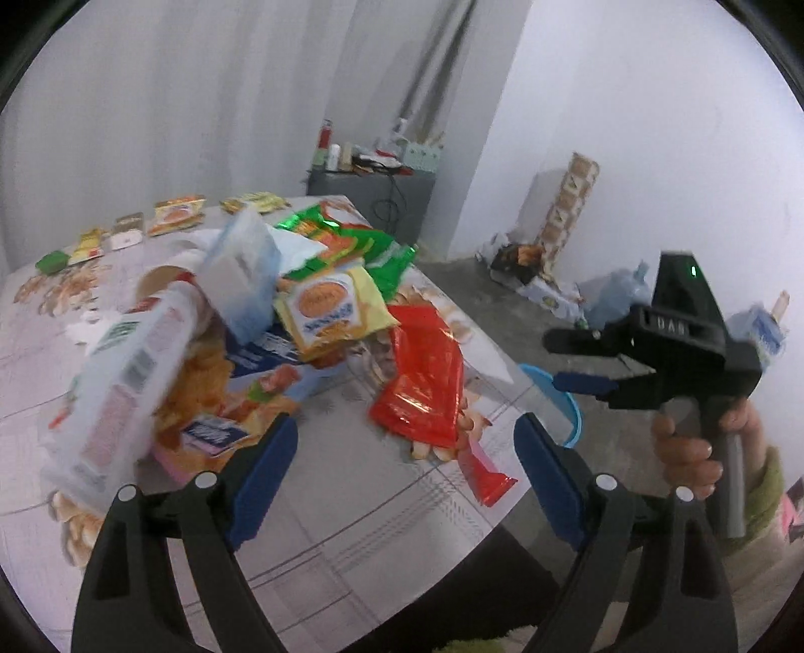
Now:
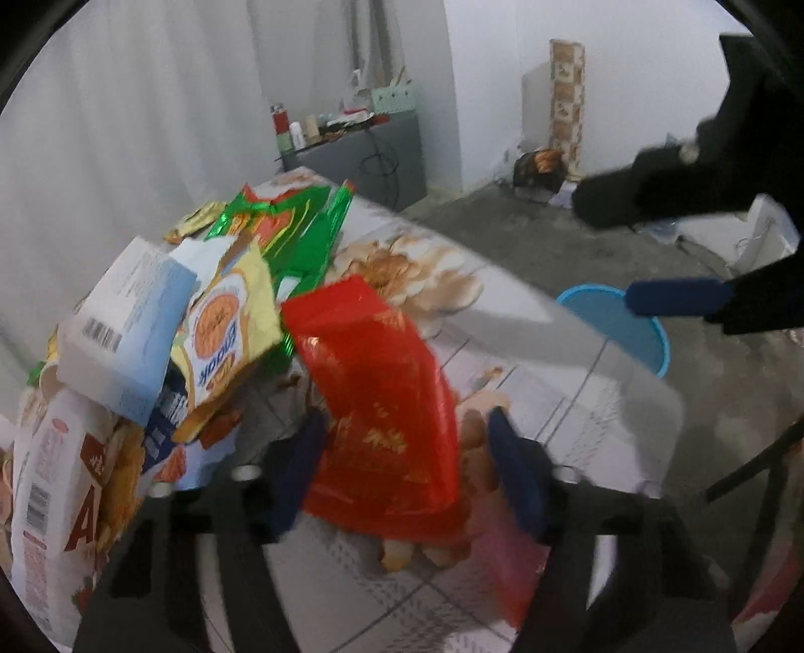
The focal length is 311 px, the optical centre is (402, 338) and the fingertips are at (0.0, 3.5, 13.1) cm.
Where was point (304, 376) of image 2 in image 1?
[367, 350]
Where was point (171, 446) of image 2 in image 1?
[275, 363]
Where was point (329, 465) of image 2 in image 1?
[391, 396]
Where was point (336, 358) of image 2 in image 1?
[409, 343]
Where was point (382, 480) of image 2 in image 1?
[419, 411]
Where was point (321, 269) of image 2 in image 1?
[391, 293]
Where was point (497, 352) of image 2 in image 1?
[477, 370]
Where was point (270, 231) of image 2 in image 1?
[332, 245]
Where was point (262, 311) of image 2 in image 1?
[380, 305]
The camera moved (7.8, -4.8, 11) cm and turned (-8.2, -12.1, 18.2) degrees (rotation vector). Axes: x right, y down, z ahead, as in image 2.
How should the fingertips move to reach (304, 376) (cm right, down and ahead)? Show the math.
Same point in image 1: (367, 350)
Lens distortion: small
With the camera's turn undone = (367, 350) rotated by (8.2, 12.1, -18.2) degrees = (430, 306)
Disparity in x = 430 − 304 = 126 px
Pixels from centre = 430 − 402 = 28 px
Depth = (focal length × move right − pixels from centre × move ahead) ÷ disparity = (311 × 7.8 − 28 × 11) ÷ 126 = (2425.8 − 308) ÷ 126 = 2117.8 ÷ 126 = 16.8 cm
Right of the camera ≈ -5.5 cm
Down from the camera ≈ 2.1 cm
Offset = (right, down, depth) − fingertips = (-5.5, 2.1, 16.8) − (0.0, 3.5, 13.1) = (-5.5, -1.4, 3.7) cm
Between the fingers? no
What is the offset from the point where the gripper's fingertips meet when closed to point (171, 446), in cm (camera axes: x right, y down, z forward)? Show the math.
Same point in image 1: (275, 363)
Lens distortion: too large to triangulate
Depth ≈ 12.0 cm
Right of the camera ≈ -11.9 cm
Down from the camera ≈ 5.6 cm
Offset = (right, down, depth) − fingertips = (-11.9, 5.6, 12.0) − (0.0, 3.5, 13.1) = (-11.9, 2.1, -1.1) cm
Between the fingers? no
